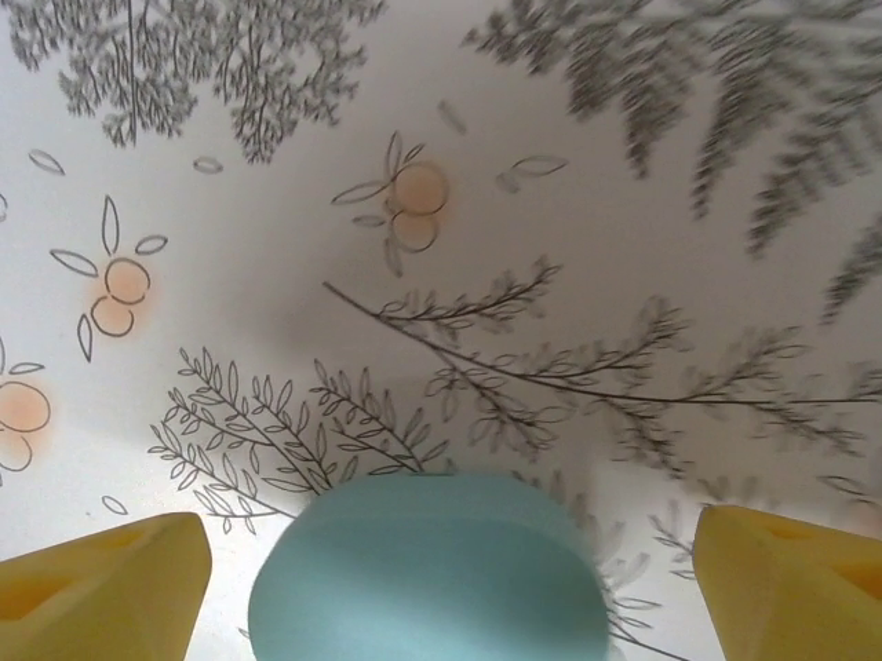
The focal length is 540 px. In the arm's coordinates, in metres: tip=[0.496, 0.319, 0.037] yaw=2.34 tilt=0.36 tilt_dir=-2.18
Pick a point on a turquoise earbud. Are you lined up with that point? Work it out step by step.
Turquoise earbud: pixel (400, 568)
Going straight down, the gripper lands at: (451, 535)
Offset right in the image ≈ -0.008 m
Offset up in the image ≈ -0.001 m
Image right, in the arm's axes = (cos(yaw), sin(yaw)) = (cos(2.34), sin(2.34)) = (-0.696, 0.718)
Image up, in the arm's axes = (-sin(yaw), cos(yaw)) = (-0.718, -0.696)
Move = offset right * image right + offset up * image up = -0.008 * (-0.696, 0.718) + (-0.001) * (-0.718, -0.696) = (0.006, -0.005) m
New position = tip + move = (0.496, 0.319) + (0.006, -0.005) = (0.502, 0.314) m
Length of the move = sqrt(0.006^2 + (-0.005)^2) = 0.008 m
Lined up (within 0.02 m)? 0.008 < 0.02, so yes
